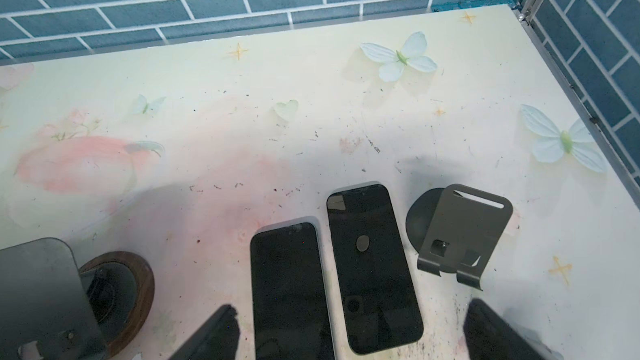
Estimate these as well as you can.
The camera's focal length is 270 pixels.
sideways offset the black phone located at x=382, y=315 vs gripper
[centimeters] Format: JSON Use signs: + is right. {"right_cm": 3.5}
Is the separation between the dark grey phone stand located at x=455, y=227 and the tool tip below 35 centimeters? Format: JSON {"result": true}
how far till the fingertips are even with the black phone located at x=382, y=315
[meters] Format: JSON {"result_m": 0.109}
